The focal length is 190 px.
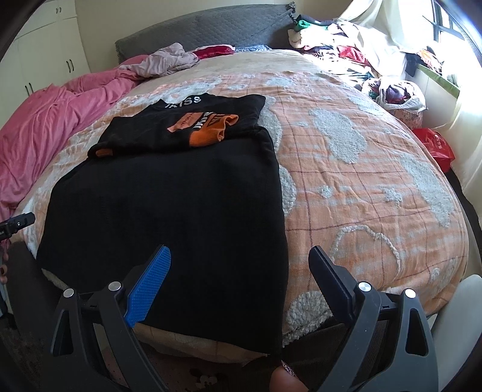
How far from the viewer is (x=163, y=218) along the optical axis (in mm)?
188

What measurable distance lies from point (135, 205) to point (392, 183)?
331 millimetres

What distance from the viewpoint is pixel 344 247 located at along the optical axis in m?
0.145

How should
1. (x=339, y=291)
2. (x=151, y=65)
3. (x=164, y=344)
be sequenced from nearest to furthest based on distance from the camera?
(x=339, y=291)
(x=164, y=344)
(x=151, y=65)

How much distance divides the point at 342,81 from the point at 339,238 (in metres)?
0.627

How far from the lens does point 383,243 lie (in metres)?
0.139

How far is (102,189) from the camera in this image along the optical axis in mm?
220

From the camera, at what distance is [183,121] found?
0.321 meters

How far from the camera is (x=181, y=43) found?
1469mm

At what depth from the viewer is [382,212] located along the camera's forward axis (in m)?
0.157

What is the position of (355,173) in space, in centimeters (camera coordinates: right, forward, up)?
(15.0, 20.5, 3.2)

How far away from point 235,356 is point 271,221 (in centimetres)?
15.4

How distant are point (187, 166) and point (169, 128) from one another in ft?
0.418

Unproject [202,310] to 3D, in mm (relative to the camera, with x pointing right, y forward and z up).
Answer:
(-33, 141, -100)

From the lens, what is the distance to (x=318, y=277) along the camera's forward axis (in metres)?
0.090

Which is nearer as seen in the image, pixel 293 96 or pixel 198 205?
pixel 198 205

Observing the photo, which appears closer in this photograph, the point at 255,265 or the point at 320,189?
the point at 255,265
